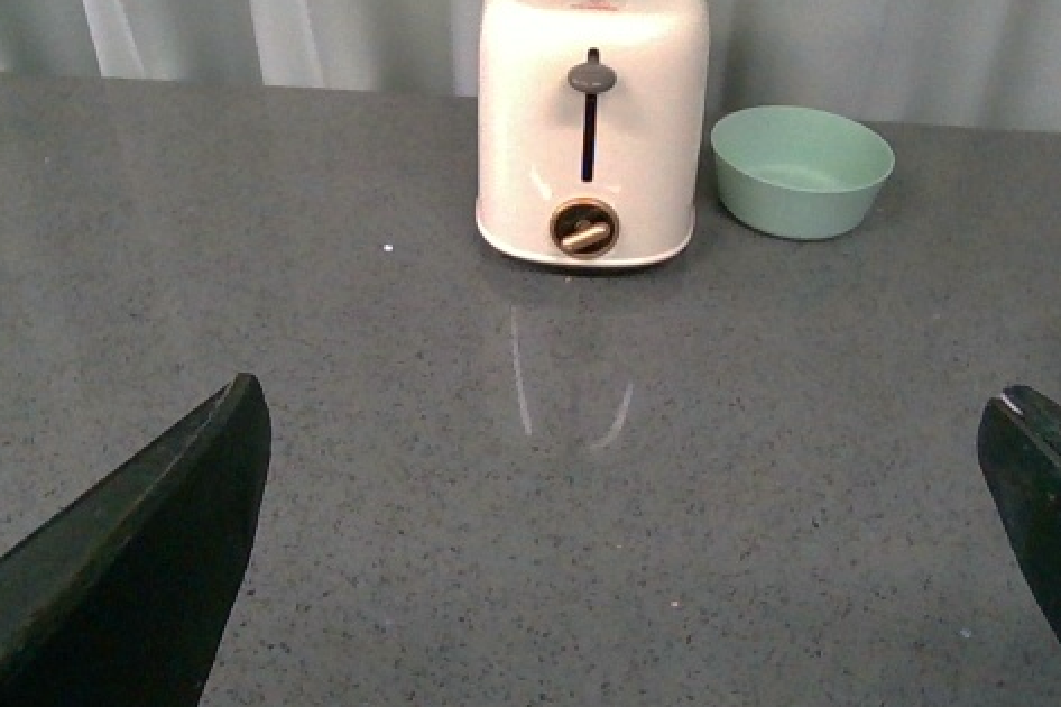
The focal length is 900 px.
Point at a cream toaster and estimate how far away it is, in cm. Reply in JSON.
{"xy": [595, 70], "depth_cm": 45.1}
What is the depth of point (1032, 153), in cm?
70.8
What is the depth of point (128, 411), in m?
0.445
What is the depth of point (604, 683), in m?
0.328
